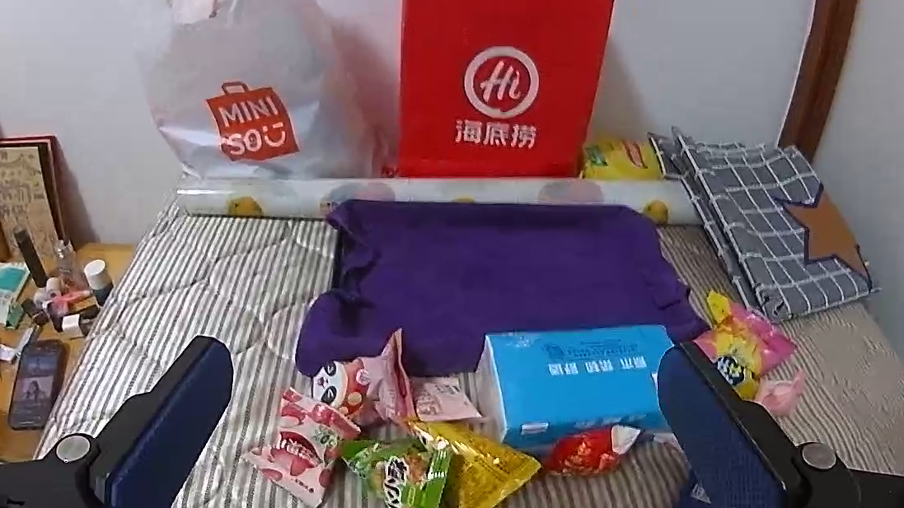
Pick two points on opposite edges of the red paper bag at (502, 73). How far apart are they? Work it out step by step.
Physical size ≈ 22.6 cm
Edges: (400, 69), (599, 78)
Apparent size = √((599 - 400)² + (78 - 69)²) = 199 px
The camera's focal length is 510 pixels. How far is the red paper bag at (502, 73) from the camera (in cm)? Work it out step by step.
Distance from the camera = focal length · physical size / apparent size = 510 · 22.6 / 199 = 57.9 cm
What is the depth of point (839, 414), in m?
0.35
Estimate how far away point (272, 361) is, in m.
0.40
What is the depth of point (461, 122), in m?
0.58
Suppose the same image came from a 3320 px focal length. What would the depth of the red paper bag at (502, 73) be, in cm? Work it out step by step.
Distance from the camera = focal length · physical size / apparent size = 3320 · 22.6 / 199 = 377.0 cm
